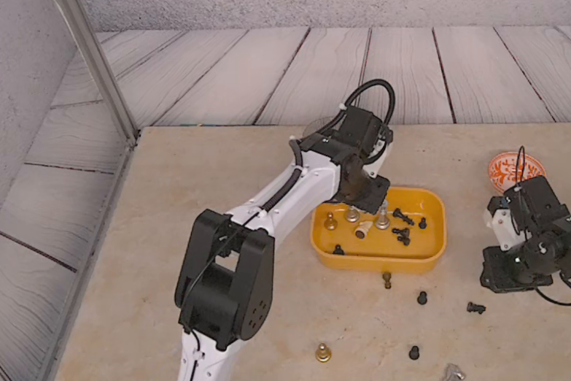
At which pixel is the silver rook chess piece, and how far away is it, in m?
(453, 376), 0.869 m
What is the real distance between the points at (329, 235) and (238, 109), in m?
0.387
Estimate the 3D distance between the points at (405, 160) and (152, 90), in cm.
56.9
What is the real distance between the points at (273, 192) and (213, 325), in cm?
16.4
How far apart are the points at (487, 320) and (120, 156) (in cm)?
87.4
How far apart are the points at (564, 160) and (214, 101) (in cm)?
76.9
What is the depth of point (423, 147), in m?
1.210
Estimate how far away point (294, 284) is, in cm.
99.5
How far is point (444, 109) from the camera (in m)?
1.236
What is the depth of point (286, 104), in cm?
122.0
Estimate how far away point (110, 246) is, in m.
1.062
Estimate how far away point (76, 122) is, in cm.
105.7
